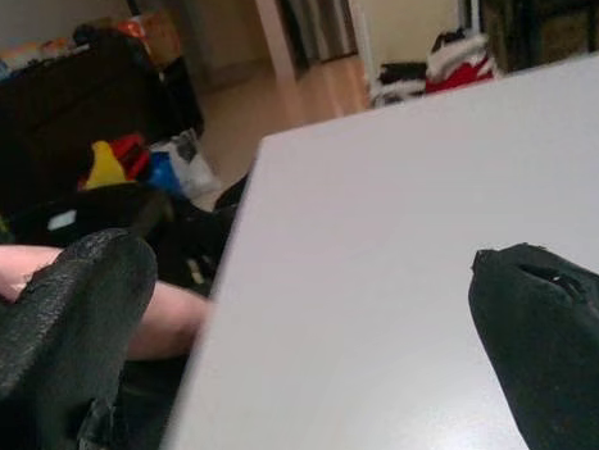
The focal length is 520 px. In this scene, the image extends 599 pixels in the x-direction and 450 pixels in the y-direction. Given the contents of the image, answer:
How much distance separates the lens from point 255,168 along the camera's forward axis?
69.1 centimetres

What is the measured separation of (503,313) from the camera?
0.304 ft

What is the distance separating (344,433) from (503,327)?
0.22 meters

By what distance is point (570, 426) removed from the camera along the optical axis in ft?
0.25

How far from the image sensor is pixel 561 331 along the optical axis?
77 millimetres

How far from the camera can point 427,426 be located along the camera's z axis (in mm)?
278

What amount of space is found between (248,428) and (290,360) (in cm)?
5.6

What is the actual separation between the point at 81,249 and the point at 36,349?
0.03 metres

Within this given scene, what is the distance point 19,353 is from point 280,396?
0.919 feet

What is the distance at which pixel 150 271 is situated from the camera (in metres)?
0.10

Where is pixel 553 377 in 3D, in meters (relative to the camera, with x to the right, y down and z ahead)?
(0.037, 0.022, 0.079)

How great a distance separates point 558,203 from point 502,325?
37.9 centimetres

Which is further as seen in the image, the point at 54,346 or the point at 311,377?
the point at 311,377

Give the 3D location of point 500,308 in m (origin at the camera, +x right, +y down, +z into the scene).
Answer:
(0.035, 0.015, 0.093)

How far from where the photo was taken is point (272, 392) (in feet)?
1.08

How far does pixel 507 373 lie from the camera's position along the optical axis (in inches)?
3.65

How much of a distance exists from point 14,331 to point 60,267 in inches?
0.59

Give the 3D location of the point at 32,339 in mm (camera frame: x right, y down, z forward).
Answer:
(-32, 14, 62)

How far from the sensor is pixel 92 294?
73 millimetres
